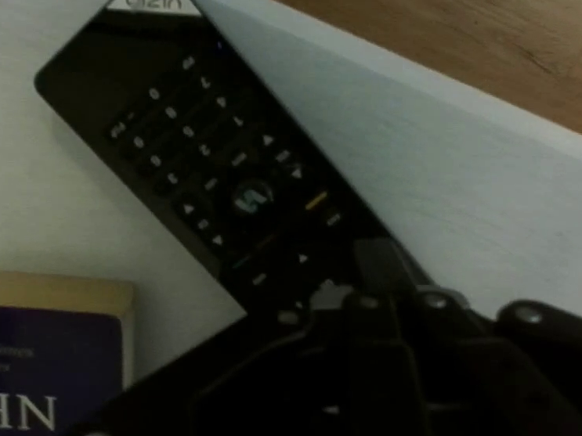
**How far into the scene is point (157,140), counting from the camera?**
17.6cm.

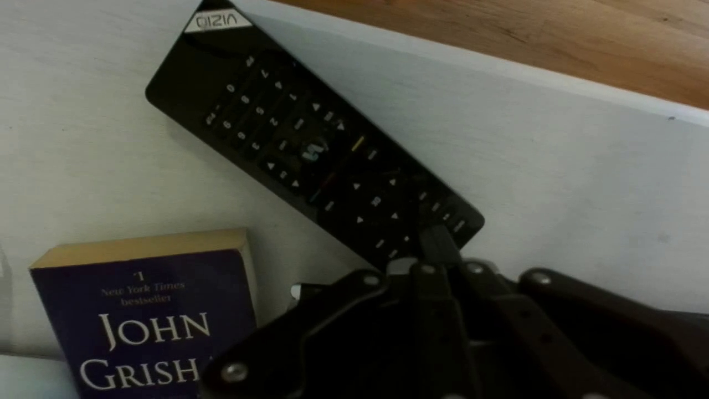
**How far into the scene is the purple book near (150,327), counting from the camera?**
20.7cm.

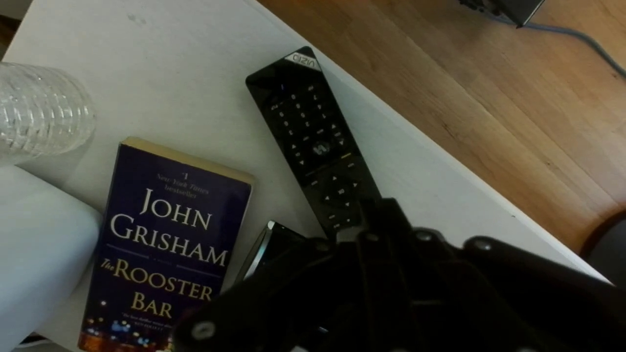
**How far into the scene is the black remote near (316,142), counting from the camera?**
27.3cm.

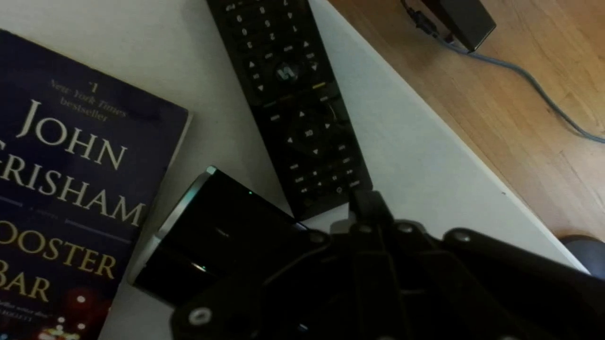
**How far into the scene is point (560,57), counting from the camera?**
93.4cm.

